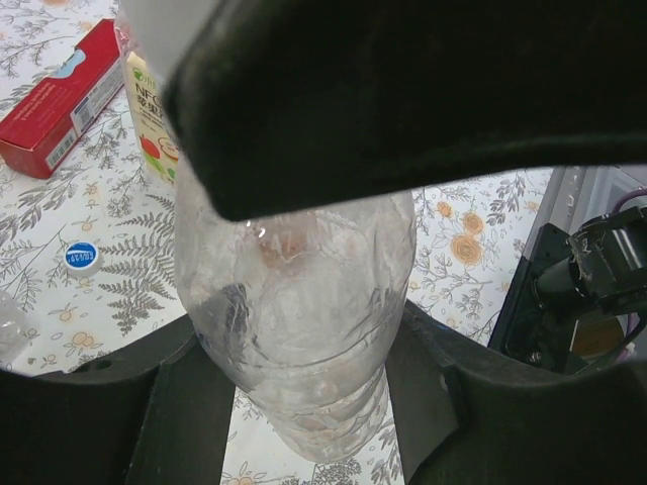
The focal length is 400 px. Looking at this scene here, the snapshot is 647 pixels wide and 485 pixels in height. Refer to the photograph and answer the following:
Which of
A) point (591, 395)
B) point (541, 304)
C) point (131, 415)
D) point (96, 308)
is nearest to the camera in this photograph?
point (591, 395)

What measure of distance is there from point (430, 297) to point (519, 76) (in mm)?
412

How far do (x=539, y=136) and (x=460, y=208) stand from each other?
48.4 cm

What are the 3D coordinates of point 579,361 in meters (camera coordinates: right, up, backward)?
(0.290, -0.126, -0.430)

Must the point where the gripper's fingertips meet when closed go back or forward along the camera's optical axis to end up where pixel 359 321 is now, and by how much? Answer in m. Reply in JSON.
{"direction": "back", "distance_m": 0.066}

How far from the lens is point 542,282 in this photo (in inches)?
17.50

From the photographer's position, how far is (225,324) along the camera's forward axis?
0.263 feet

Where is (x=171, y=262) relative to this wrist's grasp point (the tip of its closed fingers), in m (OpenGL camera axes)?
(-0.138, 0.002, -0.232)

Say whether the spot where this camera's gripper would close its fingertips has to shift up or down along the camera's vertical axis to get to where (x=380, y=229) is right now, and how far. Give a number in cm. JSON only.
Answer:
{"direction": "up", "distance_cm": 2.1}

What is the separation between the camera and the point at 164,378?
0.072 m

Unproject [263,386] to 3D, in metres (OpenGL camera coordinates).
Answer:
(-0.012, -0.031, -0.088)

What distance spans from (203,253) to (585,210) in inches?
24.13

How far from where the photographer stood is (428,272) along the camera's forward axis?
0.441 metres

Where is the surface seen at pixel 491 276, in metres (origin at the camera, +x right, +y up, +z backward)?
(0.204, -0.035, -0.458)

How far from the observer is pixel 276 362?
8.3cm

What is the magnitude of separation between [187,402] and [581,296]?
0.440m

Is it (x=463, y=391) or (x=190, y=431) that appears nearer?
(x=463, y=391)

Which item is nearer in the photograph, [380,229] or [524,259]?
[380,229]

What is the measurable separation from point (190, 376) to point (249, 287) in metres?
0.028

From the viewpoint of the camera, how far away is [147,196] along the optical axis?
1.332 ft

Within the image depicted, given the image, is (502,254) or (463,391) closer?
(463,391)

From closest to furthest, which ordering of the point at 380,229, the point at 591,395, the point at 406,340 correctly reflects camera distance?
the point at 591,395 < the point at 380,229 < the point at 406,340

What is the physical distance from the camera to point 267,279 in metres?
0.075

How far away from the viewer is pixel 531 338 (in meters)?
0.425

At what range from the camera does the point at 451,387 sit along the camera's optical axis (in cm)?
6.9

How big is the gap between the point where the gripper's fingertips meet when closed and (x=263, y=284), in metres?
0.075
